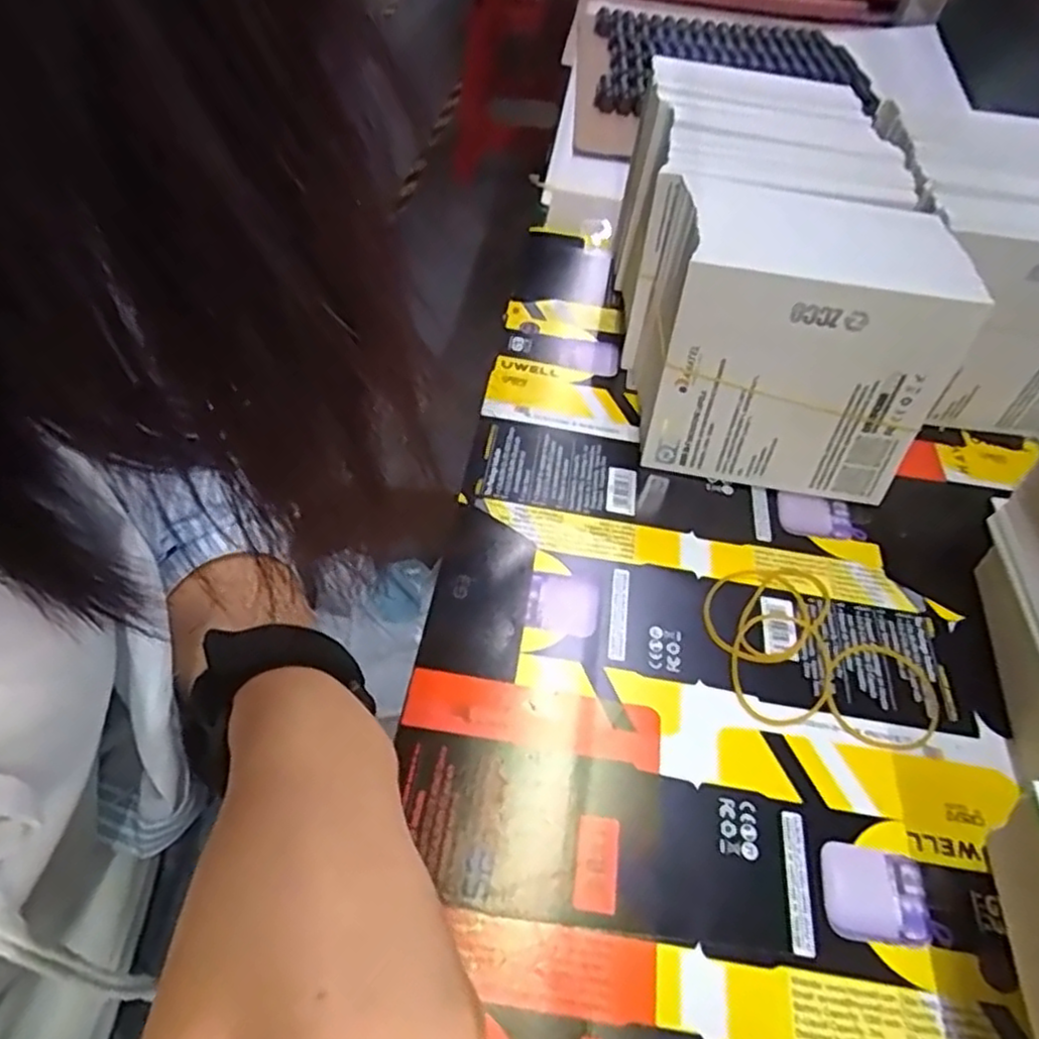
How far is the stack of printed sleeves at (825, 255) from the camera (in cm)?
39.7
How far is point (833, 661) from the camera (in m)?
0.303
